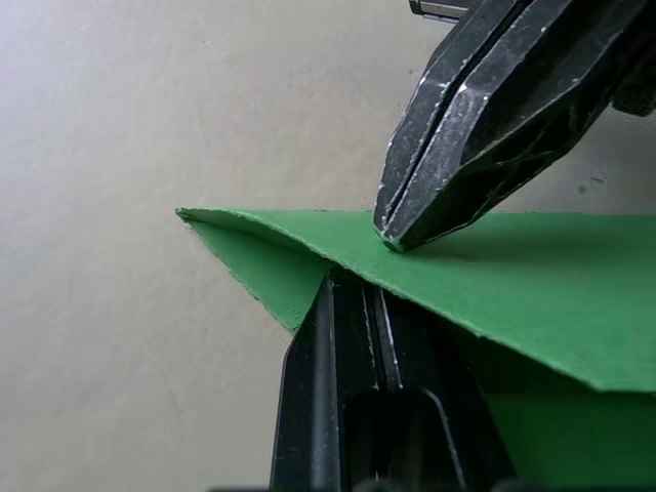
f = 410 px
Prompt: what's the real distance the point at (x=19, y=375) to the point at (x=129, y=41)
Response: My estimate is 12.2 cm.

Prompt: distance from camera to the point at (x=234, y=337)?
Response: Approximately 9.7 cm.

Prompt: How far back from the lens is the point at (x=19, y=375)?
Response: I'd estimate 9.2 cm.

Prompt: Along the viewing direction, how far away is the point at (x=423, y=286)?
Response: 6.8 cm, roughly.

